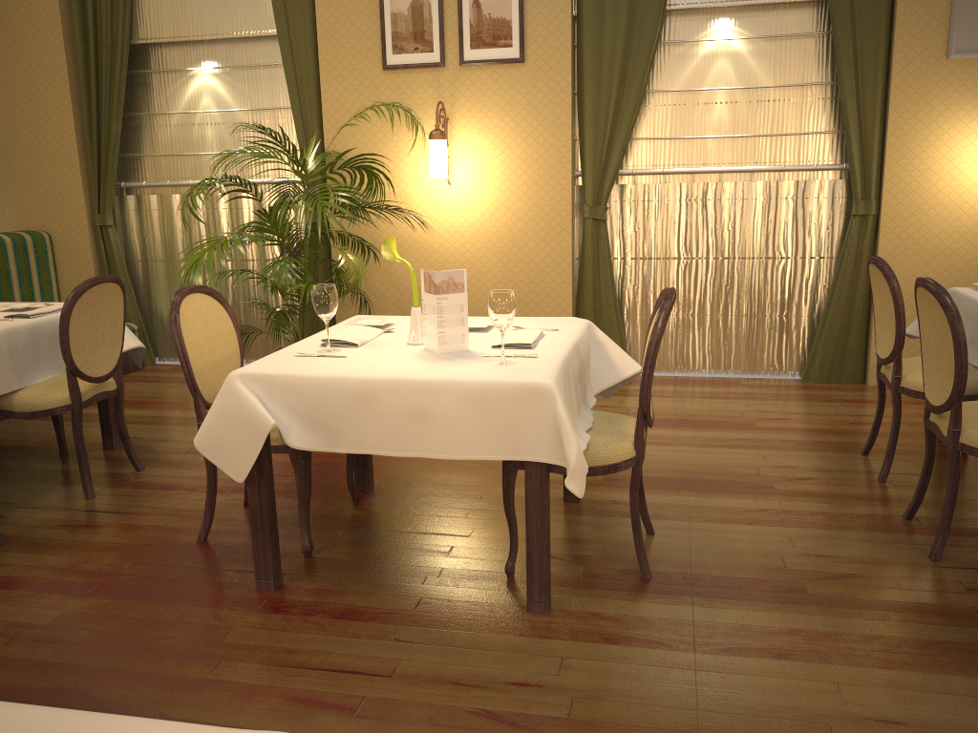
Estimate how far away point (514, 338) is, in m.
2.983
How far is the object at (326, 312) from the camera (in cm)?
288.1
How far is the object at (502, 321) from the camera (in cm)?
262.5
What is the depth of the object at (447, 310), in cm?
283.4
